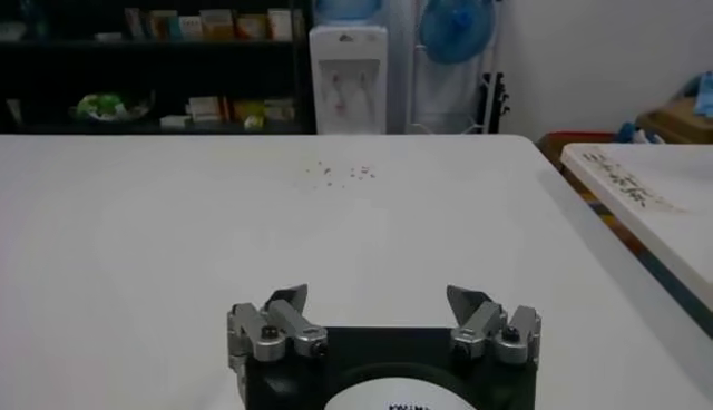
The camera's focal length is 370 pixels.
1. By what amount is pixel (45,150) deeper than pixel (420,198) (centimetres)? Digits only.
18
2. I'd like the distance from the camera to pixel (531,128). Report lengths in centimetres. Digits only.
187
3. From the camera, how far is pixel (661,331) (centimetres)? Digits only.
29
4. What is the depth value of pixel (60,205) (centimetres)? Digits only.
49
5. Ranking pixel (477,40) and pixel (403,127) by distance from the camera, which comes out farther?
pixel (403,127)
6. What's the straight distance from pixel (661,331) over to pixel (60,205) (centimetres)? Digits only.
67
